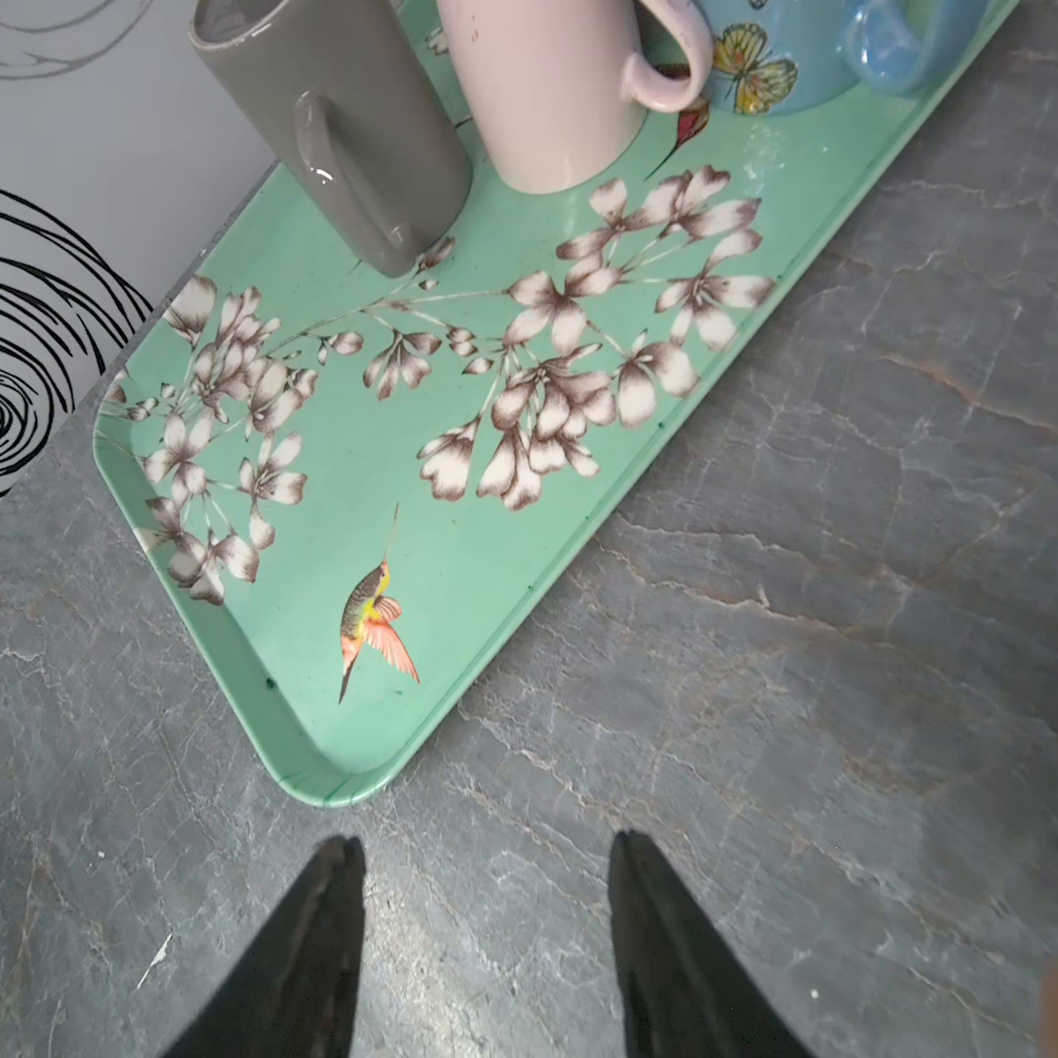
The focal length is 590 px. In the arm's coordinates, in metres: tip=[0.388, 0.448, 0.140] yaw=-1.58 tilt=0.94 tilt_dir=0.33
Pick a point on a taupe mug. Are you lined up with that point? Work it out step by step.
Taupe mug: at (334, 129)
Spot straight below the gripper: (627, 824)
Offset right in the image ≈ -0.082 m
Offset up in the image ≈ 0.251 m
Image right, in the arm's axes = (cos(yaw), sin(yaw)) = (cos(-1.58), sin(-1.58)) = (-0.009, -1.000)
Image up, in the arm's axes = (-sin(yaw), cos(yaw)) = (1.000, -0.009)
Move = offset right * image right + offset up * image up = -0.082 * (-0.009, -1.000) + 0.251 * (1.000, -0.009) = (0.252, 0.080) m
New position = tip + move = (0.388, 0.448) + (0.252, 0.080) = (0.640, 0.528) m
Length of the move = sqrt(0.252^2 + 0.080^2) = 0.264 m
Lined up (within 0.02 m)? 0.264 >= 0.02, so no
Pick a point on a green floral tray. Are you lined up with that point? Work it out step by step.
Green floral tray: at (482, 567)
Spot straight below the gripper: (627, 824)
Offset right in the image ≈ -0.050 m
Offset up in the image ≈ 0.090 m
Image right, in the arm's axes = (cos(yaw), sin(yaw)) = (cos(-1.58), sin(-1.58)) = (-0.009, -1.000)
Image up, in the arm's axes = (-sin(yaw), cos(yaw)) = (1.000, -0.009)
Move = offset right * image right + offset up * image up = -0.050 * (-0.009, -1.000) + 0.090 * (1.000, -0.009) = (0.090, 0.049) m
New position = tip + move = (0.388, 0.448) + (0.090, 0.049) = (0.478, 0.497) m
Length of the move = sqrt(0.090^2 + 0.049^2) = 0.102 m
Lined up (within 0.02 m)? 0.102 >= 0.02, so no
